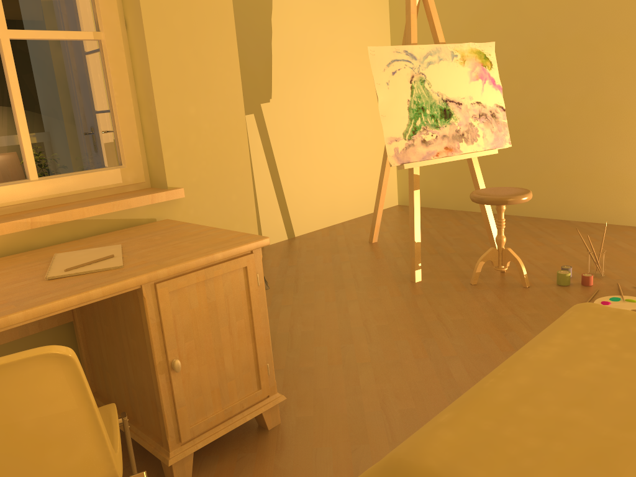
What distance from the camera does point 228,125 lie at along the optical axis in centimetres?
256

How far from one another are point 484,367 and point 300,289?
144 cm

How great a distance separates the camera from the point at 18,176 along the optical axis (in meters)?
2.09

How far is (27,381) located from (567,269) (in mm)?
3076

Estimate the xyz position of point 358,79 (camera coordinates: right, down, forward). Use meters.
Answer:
(0.38, -1.50, 5.21)

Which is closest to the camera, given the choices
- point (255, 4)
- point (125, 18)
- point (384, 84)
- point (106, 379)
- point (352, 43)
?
point (106, 379)

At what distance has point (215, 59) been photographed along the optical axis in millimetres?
2466

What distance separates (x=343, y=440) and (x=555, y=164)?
11.7ft

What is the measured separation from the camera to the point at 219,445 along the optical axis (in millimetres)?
1958

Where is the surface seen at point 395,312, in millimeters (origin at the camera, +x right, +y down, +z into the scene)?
(426, 405, 3007)

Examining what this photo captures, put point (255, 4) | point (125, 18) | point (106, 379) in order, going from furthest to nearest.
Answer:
point (255, 4) → point (125, 18) → point (106, 379)

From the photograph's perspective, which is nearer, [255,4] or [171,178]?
[171,178]

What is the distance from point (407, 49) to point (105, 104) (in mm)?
1909

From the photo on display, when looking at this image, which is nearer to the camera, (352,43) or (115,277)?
(115,277)

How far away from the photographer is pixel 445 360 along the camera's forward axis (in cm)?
243

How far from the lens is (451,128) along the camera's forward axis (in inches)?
139

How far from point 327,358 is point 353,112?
3.20 meters

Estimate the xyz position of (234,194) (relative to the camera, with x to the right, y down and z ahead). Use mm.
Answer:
(-399, -212, 2628)

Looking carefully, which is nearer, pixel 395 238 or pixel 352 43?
pixel 395 238

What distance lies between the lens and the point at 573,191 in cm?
457

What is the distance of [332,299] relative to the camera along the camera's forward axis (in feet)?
10.8

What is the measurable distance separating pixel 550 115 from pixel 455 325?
2607 millimetres

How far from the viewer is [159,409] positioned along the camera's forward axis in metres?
1.71
